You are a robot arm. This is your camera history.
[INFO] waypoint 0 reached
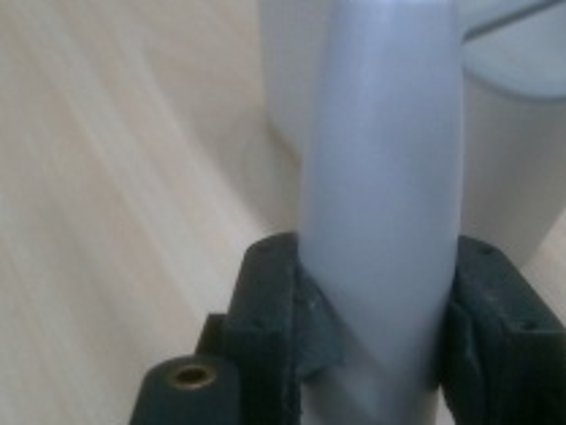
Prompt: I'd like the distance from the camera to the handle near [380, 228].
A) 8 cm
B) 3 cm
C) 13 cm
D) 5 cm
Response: A) 8 cm

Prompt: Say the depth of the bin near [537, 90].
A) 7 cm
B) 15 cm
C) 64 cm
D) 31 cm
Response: B) 15 cm

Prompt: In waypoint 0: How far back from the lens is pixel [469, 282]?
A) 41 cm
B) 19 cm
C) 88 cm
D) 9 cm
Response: D) 9 cm

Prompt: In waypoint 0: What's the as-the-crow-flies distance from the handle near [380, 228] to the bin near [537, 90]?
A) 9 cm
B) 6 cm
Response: A) 9 cm

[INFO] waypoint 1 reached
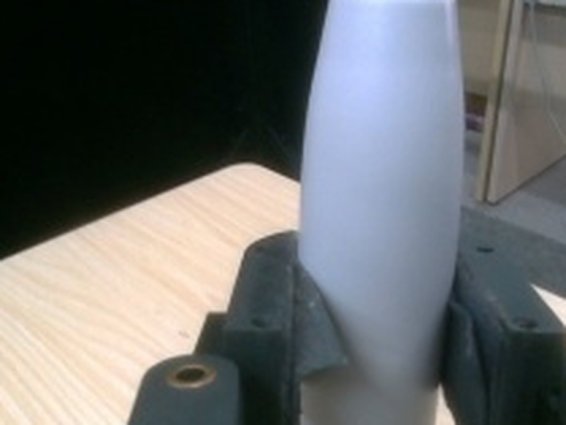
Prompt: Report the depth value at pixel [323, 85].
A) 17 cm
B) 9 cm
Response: B) 9 cm

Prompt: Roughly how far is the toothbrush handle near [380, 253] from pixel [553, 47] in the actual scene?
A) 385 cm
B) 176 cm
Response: B) 176 cm

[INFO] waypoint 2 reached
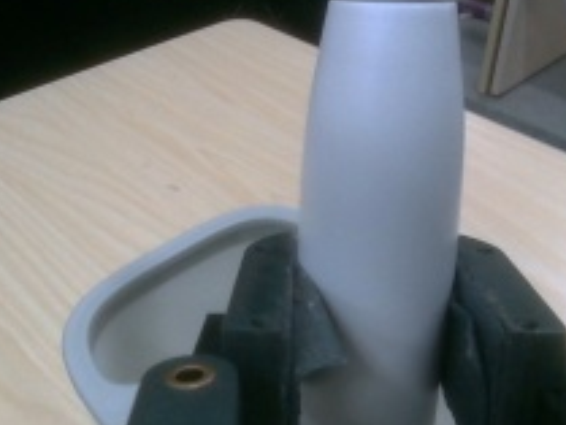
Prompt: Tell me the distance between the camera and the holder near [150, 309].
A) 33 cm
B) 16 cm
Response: B) 16 cm

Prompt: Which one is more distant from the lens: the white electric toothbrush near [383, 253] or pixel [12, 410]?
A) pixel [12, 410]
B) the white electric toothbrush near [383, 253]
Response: A) pixel [12, 410]

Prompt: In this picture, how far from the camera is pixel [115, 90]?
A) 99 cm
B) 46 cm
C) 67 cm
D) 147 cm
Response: B) 46 cm

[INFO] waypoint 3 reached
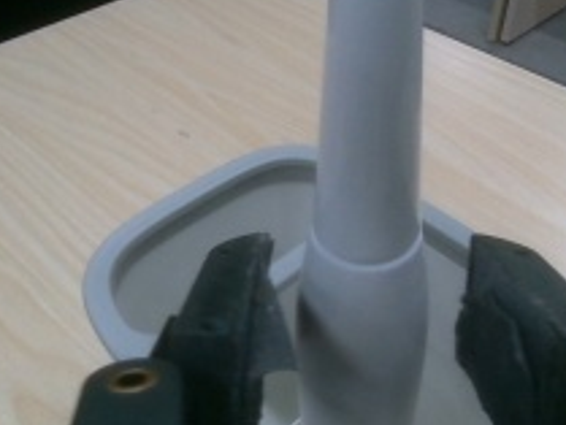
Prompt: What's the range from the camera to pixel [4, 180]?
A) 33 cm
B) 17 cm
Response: A) 33 cm

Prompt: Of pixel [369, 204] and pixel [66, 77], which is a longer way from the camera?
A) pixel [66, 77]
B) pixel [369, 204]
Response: A) pixel [66, 77]

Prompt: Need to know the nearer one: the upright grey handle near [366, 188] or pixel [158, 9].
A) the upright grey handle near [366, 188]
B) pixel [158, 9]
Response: A) the upright grey handle near [366, 188]

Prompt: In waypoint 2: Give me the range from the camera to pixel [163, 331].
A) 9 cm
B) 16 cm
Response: B) 16 cm

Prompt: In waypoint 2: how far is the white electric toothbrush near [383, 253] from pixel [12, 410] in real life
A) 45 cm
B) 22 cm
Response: B) 22 cm

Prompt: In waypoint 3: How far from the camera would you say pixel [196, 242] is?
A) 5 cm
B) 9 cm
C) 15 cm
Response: C) 15 cm

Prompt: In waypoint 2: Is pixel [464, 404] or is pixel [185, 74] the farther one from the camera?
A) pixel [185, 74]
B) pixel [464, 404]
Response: A) pixel [185, 74]

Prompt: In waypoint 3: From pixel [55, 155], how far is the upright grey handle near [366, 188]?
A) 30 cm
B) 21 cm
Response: A) 30 cm

